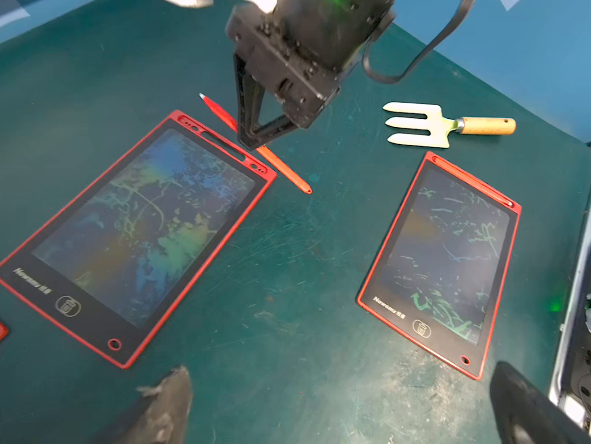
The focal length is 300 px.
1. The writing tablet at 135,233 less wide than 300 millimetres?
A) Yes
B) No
A) Yes
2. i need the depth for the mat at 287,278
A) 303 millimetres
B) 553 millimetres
A) 303 millimetres
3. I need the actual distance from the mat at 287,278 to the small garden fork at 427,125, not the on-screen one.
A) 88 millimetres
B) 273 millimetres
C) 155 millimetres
B) 273 millimetres
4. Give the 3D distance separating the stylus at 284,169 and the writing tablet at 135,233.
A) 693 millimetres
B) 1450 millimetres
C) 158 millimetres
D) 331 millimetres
C) 158 millimetres
